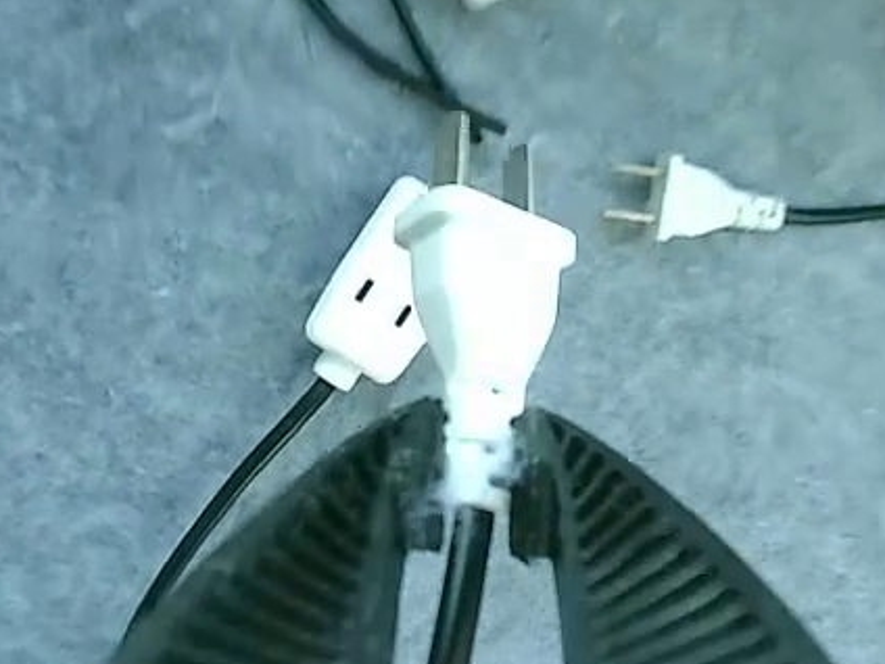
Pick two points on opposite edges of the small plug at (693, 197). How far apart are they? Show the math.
True size ≈ 1.9 cm
Endpoints: (690, 164), (697, 234)
Size in the image = √((697 - 690)² + (234 - 164)²) = 70 px
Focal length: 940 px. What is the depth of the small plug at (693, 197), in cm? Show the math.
Depth = focal length · true size / size in the image = 940 · 1.9 / 70 = 25.5 cm
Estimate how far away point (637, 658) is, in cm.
8.7
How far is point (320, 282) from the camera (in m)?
0.25
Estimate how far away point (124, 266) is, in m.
0.24
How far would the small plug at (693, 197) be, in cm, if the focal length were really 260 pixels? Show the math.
Depth = focal length · true size / size in the image = 260 · 1.9 / 70 = 7.1 cm
